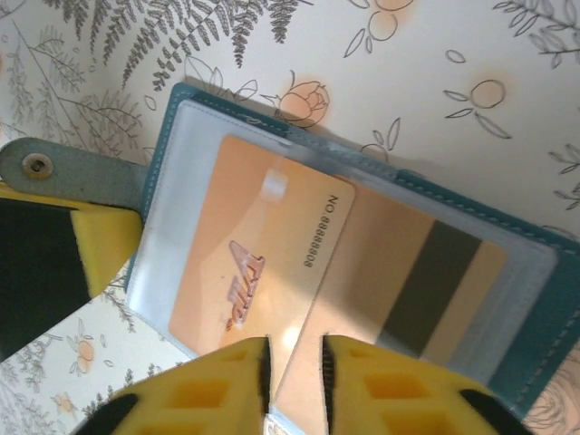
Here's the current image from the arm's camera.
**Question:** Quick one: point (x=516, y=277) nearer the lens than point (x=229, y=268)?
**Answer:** Yes

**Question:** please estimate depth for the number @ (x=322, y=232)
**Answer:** Approximately 114 millimetres

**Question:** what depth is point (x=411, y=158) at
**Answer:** Approximately 111 millimetres

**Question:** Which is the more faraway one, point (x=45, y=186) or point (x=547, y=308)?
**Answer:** Point (x=45, y=186)

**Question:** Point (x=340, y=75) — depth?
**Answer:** Approximately 119 millimetres

